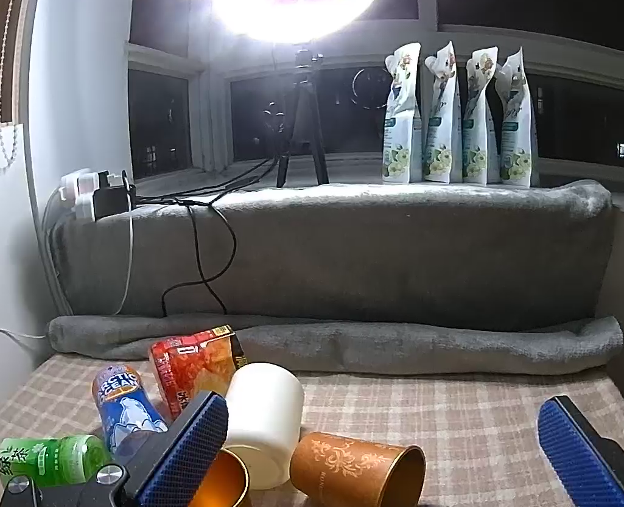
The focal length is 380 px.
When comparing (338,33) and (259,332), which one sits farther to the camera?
(338,33)

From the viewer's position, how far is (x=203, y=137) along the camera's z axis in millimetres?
1182

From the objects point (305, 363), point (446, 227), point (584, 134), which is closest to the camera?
point (446, 227)

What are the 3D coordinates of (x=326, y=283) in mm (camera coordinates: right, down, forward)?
(17, 35, 442)

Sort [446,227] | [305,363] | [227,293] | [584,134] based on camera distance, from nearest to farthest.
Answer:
1. [446,227]
2. [305,363]
3. [227,293]
4. [584,134]

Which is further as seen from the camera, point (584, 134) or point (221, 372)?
point (584, 134)

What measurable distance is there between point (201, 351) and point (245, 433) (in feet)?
0.416

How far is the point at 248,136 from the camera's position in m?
1.244

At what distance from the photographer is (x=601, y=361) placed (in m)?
0.315

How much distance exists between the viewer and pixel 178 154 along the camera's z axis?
1142 millimetres

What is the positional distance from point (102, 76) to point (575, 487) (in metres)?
0.928

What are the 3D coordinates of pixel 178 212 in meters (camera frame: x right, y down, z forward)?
(-0.174, -0.055, 0.466)

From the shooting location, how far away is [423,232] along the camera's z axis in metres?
0.400

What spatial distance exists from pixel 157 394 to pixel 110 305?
212 millimetres

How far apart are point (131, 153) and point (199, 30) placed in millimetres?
534

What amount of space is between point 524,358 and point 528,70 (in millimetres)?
1016

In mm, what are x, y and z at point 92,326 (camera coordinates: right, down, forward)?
(-340, 99, 495)

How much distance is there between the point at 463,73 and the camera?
0.582 metres

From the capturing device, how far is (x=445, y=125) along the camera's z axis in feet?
1.698

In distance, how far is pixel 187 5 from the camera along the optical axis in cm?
102.4

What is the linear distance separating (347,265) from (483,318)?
17.5cm

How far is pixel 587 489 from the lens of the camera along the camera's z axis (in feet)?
0.188

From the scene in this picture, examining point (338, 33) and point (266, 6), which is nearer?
point (266, 6)
